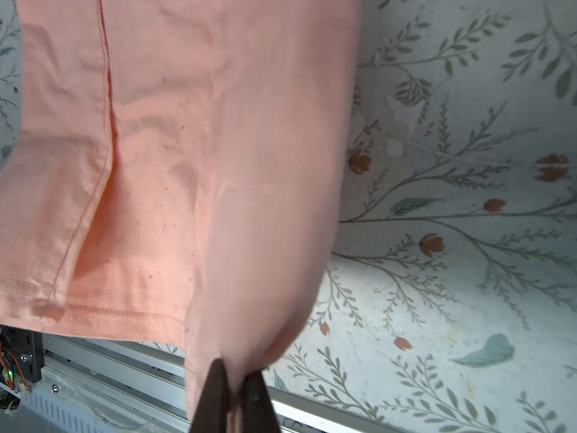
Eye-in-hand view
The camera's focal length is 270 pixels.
[request] Estimate the true distance between the spot at (399, 198) and the spot at (30, 284).
[reply] 22.9 centimetres
[request] Give me the direct distance from the spot at (474, 212) to the spot at (90, 182).
[reply] 24.9 centimetres
[request] From this vantage point, how far off is the spot at (30, 284)?
[reply] 14.4 centimetres
